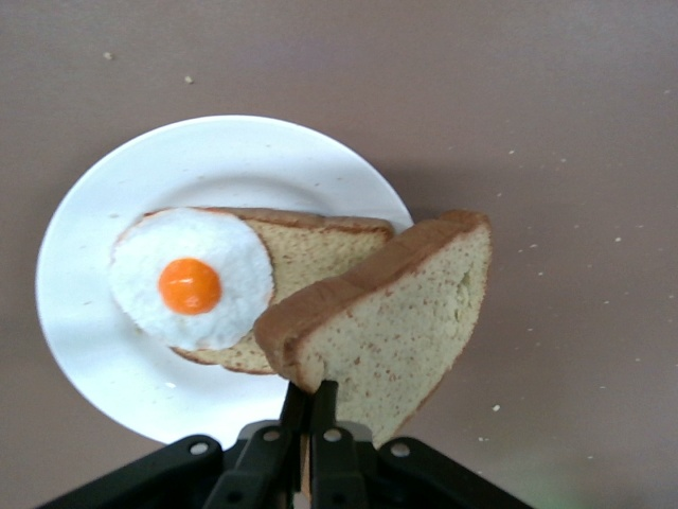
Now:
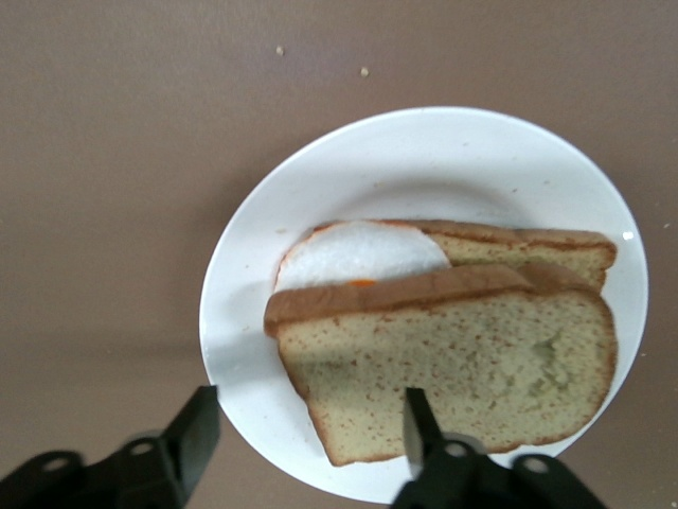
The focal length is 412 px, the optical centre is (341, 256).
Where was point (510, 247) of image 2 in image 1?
[311, 231]
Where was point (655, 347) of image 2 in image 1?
hidden
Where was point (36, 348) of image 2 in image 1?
out of view
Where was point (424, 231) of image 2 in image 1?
[240, 217]
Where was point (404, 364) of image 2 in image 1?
moved
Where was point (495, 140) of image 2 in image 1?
[291, 143]
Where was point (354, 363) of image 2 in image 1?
moved
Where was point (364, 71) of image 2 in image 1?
[188, 79]
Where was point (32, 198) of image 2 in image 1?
out of view
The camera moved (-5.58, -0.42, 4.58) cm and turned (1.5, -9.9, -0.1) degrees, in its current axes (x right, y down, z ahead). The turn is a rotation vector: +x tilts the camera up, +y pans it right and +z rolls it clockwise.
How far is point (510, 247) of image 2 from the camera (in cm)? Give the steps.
In image 1: (311, 231)
Lens distortion: small
With the camera's turn undone = (311, 231) rotated by (-1.5, 9.9, 0.1) degrees = (382, 242)
Parallax in x = 382 − 510 = -128 px
Pixels from centre = 382 − 341 = 41 px
Depth = (focal length × move right − pixels from centre × move ahead) ÷ parallax = (412 × (-5.58) − 41 × 4.58) ÷ (-128) = (-2298.96 − 187.78) ÷ (-128) = -2486.74 ÷ (-128) = 19.4 cm
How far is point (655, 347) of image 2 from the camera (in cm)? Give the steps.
In image 1: hidden, so can't triangulate
Depth ≈ 25.4 cm
